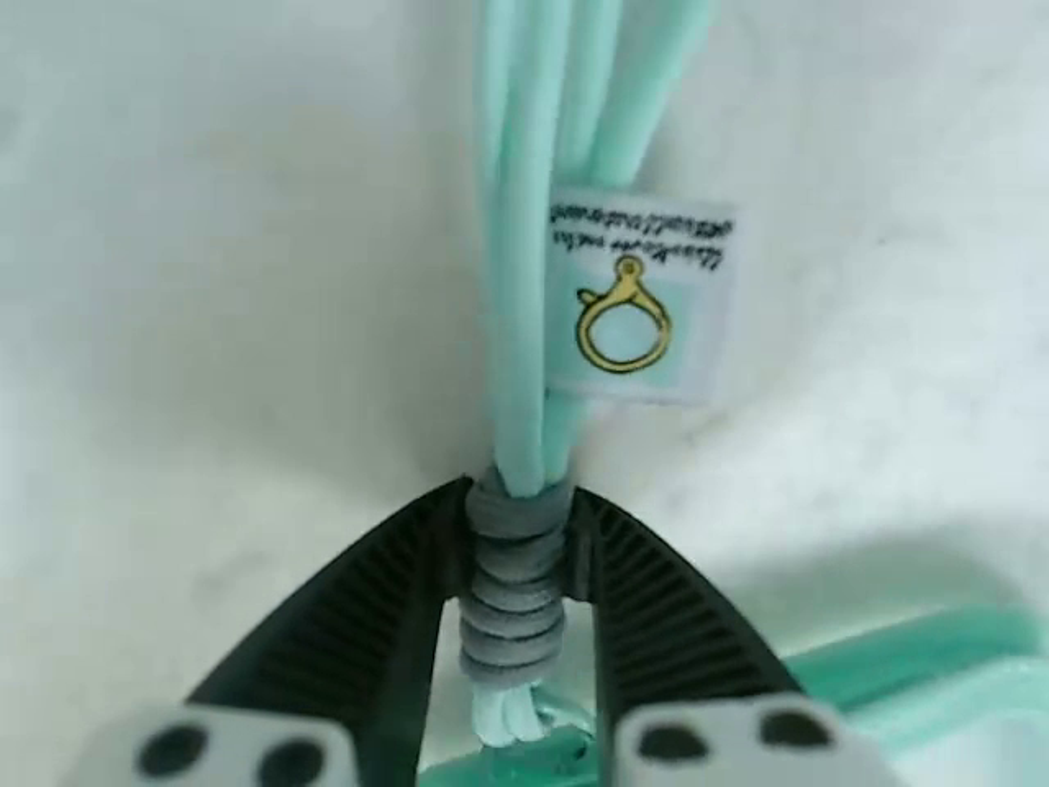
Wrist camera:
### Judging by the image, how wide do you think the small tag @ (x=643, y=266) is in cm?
3.2

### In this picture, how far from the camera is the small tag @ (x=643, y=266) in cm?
12.3

